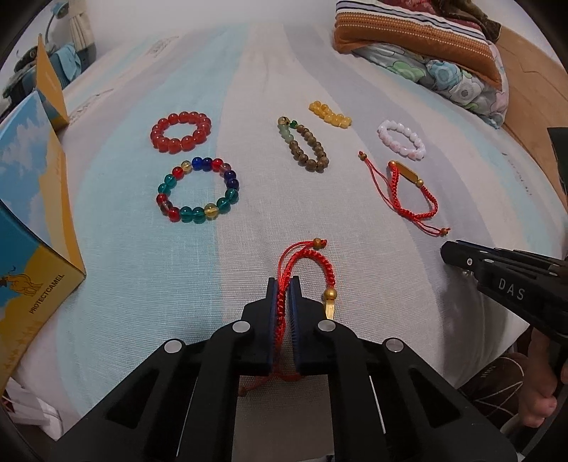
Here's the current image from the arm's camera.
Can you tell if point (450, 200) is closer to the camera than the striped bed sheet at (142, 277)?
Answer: Nope
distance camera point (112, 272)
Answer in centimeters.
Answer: About 11.6cm
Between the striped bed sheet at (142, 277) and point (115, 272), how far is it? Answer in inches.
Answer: About 1.0in
